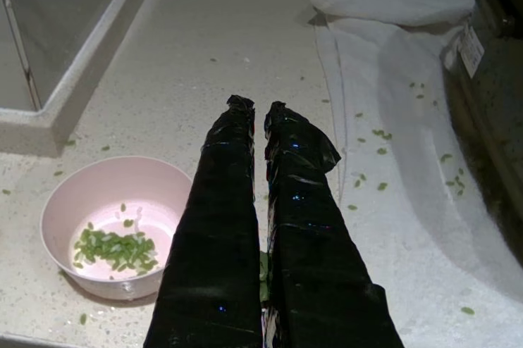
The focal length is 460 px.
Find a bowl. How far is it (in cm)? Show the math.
Pixel: (115, 225)
Endpoints: (87, 292), (130, 156)
Apparent size = sqrt((130 - 87)**2 + (292 - 156)**2) = 143 px
Actual size ~ 11.4 cm
Depth = focal length * actual size / apparent size = 460 * 11.4 / 143 = 36.7 cm
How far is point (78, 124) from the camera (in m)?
0.48
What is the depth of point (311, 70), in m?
0.56
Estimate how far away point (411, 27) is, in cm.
62.2
